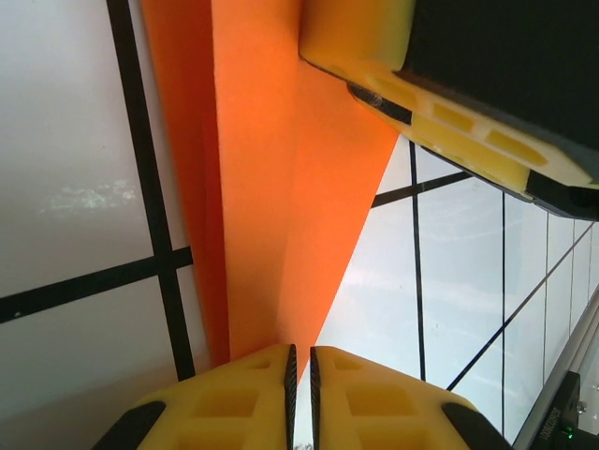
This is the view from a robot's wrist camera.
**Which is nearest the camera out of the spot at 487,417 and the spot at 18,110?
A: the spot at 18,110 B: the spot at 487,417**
A

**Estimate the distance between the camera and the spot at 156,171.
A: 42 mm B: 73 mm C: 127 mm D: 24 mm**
B

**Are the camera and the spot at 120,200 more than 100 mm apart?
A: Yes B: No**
B

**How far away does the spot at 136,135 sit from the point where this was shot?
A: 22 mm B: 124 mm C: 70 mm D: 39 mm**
C

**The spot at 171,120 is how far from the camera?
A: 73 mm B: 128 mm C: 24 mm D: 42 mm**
A

